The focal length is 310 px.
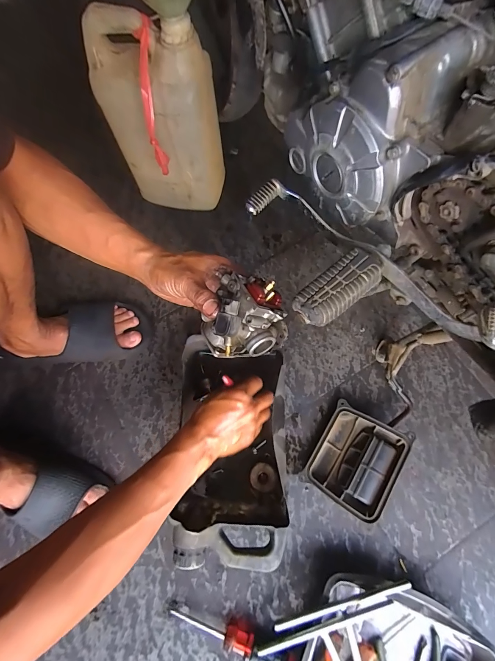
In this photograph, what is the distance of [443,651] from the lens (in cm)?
43.3

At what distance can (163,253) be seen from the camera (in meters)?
0.360

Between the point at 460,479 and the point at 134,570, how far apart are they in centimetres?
54.4

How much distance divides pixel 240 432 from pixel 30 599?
24.8 cm

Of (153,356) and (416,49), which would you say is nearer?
(416,49)

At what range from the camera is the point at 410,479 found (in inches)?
20.15

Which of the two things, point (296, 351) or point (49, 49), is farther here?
point (49, 49)

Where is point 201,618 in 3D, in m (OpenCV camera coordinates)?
(-0.068, 0.424, 0.455)

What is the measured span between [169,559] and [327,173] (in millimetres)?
592

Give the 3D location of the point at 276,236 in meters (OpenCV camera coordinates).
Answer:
(0.064, -0.206, 0.675)

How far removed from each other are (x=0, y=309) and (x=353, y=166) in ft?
1.400

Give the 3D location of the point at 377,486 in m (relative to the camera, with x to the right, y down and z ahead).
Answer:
(0.199, 0.238, 0.471)

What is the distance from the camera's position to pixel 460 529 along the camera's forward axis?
487 mm

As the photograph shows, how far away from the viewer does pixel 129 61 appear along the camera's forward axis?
1.561 feet

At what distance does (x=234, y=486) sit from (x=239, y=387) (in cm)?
19.3

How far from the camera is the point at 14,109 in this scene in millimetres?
1001

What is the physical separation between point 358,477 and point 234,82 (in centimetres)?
71.5

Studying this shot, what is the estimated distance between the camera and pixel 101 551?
28.3 cm

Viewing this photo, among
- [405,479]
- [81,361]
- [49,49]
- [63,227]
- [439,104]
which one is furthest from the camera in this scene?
[49,49]

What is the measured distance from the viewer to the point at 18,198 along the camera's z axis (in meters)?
0.348

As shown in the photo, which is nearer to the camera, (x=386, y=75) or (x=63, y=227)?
(x=386, y=75)

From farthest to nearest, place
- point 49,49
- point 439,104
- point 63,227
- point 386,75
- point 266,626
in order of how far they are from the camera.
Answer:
point 49,49 > point 266,626 > point 63,227 > point 439,104 > point 386,75

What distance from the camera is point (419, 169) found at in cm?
28.5
